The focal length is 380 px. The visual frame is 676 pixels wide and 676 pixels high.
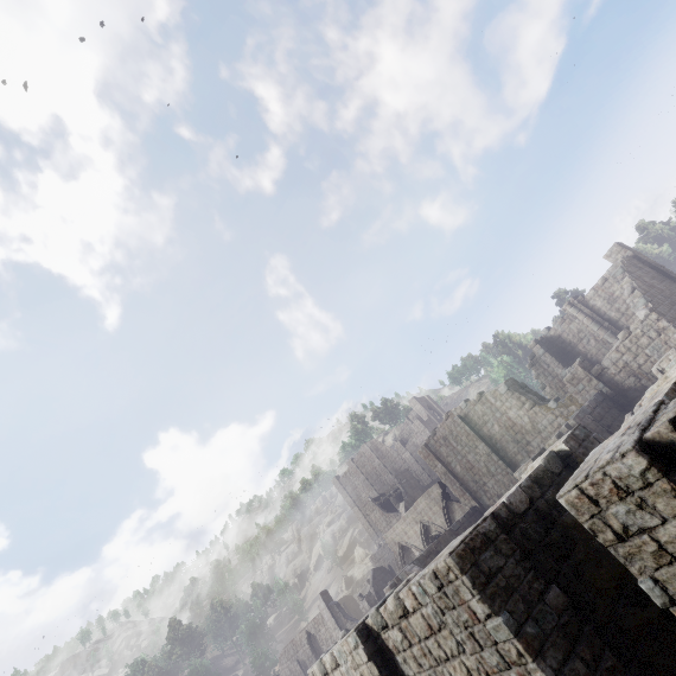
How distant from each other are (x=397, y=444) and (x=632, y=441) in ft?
193

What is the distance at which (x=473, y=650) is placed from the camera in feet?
21.6

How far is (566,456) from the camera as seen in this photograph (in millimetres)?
9334

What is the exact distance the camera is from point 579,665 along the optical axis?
5.87 metres

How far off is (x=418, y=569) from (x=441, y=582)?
20.3 metres

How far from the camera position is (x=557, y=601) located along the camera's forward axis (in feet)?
21.3

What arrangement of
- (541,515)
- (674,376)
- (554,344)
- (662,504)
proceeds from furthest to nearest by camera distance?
(554,344), (541,515), (674,376), (662,504)

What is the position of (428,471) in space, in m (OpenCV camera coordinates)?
(13.60, 19.97, 57.65)

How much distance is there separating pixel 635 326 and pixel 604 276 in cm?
1020

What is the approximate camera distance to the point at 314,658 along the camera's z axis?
1747 inches

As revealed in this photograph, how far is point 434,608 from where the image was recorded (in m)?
7.66

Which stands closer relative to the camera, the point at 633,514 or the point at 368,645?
the point at 633,514

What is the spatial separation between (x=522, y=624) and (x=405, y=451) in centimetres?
5570

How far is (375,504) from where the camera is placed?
5197 centimetres

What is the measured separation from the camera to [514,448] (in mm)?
27751

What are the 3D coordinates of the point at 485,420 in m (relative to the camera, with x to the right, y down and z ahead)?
(11.12, 6.20, 28.96)

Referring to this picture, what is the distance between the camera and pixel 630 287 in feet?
73.6

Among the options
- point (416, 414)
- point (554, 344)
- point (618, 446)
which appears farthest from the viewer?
point (416, 414)

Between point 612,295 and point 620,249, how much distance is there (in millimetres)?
3494

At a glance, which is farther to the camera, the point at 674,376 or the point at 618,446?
the point at 674,376

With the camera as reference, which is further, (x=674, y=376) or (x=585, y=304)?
(x=585, y=304)

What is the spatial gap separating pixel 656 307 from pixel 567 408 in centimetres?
758

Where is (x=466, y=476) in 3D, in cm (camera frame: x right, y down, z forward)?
(1052, 1128, 3153)
